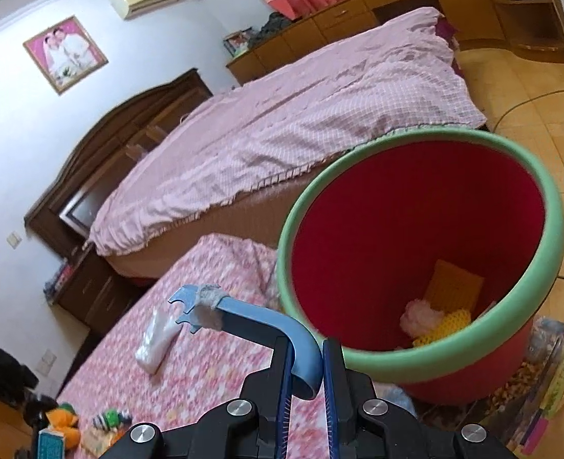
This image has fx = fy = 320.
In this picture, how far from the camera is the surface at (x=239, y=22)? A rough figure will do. approx. 311 cm
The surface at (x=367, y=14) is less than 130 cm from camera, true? no
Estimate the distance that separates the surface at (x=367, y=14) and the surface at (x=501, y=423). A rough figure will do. approx. 299 cm
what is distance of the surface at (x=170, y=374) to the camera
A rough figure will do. approx. 29 cm
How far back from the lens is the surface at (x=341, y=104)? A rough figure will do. approx. 70 cm
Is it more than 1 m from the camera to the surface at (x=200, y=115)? yes
